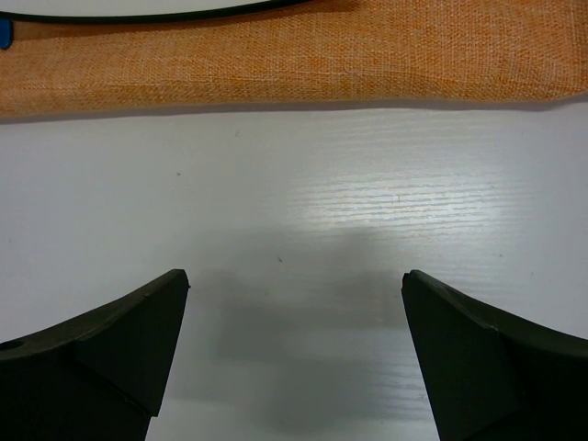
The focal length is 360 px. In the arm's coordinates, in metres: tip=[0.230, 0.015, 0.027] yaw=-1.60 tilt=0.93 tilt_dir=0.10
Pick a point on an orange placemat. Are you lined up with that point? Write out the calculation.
Orange placemat: pixel (322, 50)
Where the gripper would land if lowered straight down: (309, 269)
Error right in the picture ~ 0.010 m
Error up in the picture ~ 0.108 m
Picture right, in the arm's axes = (cos(yaw), sin(yaw)) = (cos(-1.60), sin(-1.60)) = (-0.029, -1.000)
Picture up, in the arm's axes = (-sin(yaw), cos(yaw)) = (1.000, -0.029)
Move = error right * picture right + error up * picture up = 0.010 * (-0.029, -1.000) + 0.108 * (1.000, -0.029) = (0.108, -0.013) m
Target = tip + move = (0.230, 0.015) + (0.108, -0.013) = (0.338, 0.002) m
Distance to move = sqrt(0.108**2 + (-0.013)**2) = 0.109 m
Lined up (within 0.02 m)? 0.109 >= 0.02, so no
